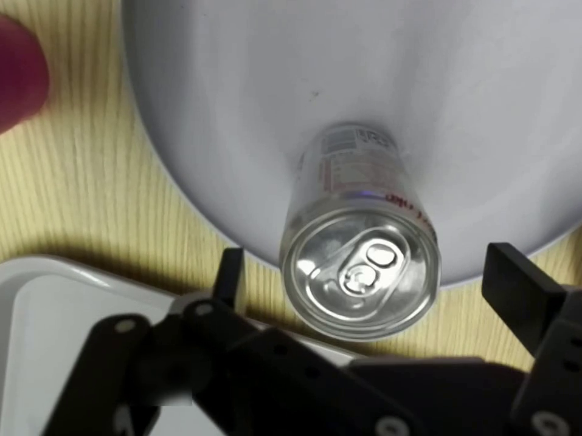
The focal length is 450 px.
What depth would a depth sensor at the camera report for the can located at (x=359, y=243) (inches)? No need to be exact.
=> 6 in
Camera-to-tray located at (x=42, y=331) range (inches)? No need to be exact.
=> 11 in
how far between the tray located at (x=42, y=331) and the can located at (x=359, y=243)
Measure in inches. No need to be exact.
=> 10 in
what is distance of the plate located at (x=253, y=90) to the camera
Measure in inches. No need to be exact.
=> 9 in
